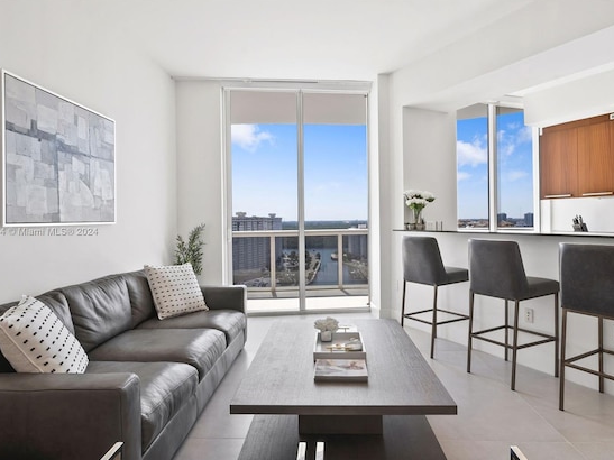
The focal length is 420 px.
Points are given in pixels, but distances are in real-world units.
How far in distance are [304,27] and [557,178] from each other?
3675 mm

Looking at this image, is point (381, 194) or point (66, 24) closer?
point (66, 24)

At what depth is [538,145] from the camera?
5.52 meters

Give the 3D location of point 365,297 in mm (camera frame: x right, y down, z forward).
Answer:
(782, 908, 5605)

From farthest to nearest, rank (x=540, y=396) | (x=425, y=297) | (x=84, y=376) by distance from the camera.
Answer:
(x=425, y=297), (x=540, y=396), (x=84, y=376)

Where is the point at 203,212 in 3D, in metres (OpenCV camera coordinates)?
(-1.22, -0.20, 4.98)

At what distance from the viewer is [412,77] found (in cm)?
448

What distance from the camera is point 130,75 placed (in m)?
3.82

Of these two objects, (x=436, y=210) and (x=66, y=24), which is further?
(x=436, y=210)

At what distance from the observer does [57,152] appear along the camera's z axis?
2675 mm

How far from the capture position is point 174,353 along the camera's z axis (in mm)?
2406

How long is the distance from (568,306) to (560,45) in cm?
191

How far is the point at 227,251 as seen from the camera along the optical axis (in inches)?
203

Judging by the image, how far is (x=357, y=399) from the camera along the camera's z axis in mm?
1683

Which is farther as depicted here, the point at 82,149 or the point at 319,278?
the point at 319,278

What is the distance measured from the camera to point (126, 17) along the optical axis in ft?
11.2

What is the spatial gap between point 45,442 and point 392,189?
4025mm

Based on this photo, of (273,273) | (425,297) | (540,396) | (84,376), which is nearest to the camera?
(84,376)

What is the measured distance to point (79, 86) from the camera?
2.99m

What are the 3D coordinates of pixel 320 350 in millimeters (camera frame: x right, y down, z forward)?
(74, 658, 2290)

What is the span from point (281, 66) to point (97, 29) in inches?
73.9

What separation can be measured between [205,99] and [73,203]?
2560mm

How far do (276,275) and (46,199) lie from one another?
3.15 m
